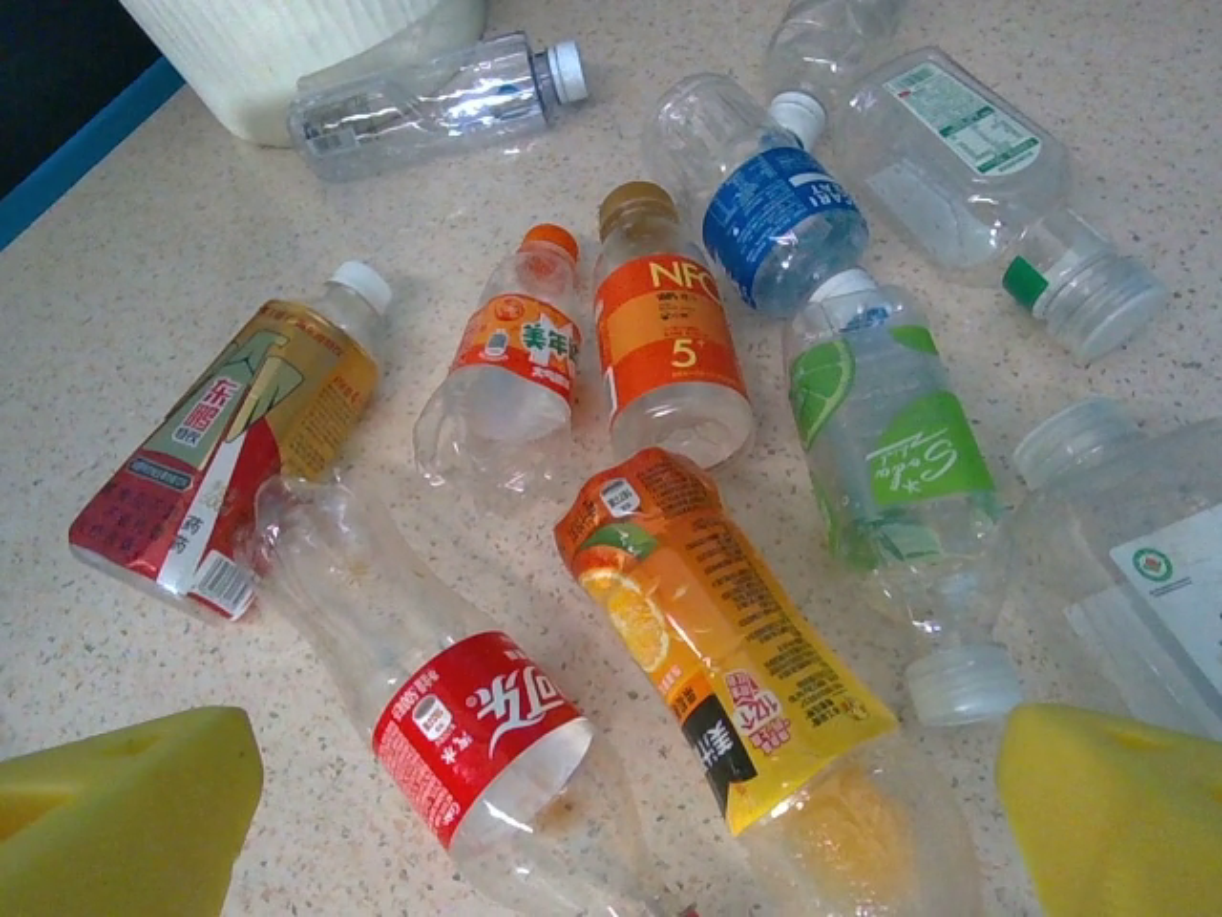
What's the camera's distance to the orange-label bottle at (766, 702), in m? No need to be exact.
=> 0.22 metres
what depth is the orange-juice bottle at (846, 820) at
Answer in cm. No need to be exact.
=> 21 centimetres
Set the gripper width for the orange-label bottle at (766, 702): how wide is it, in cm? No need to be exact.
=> 5 centimetres
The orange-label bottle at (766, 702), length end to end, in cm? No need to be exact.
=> 12 centimetres
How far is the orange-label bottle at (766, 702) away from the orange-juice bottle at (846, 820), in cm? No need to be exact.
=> 4 centimetres
